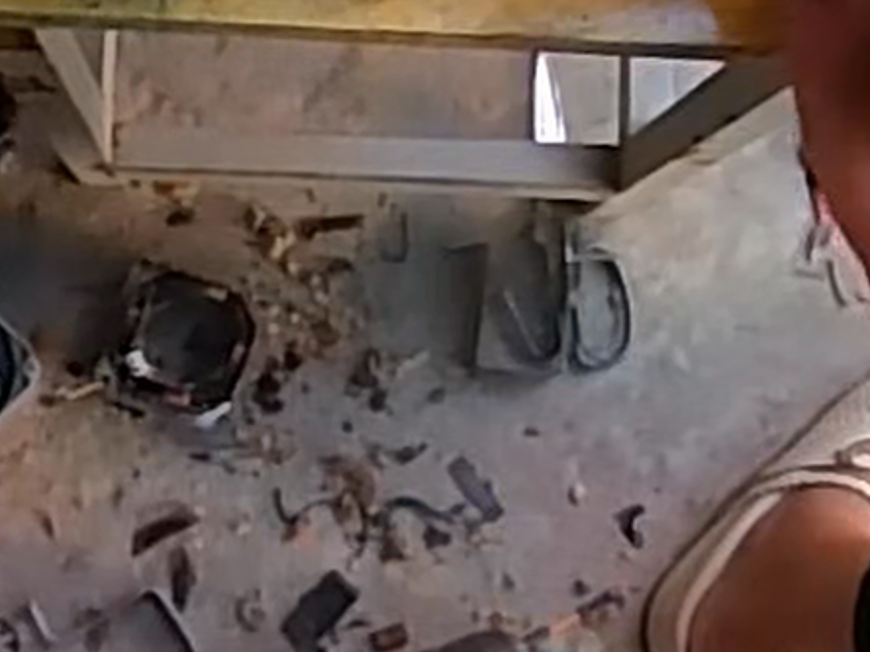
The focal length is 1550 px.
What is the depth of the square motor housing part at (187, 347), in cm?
85.7
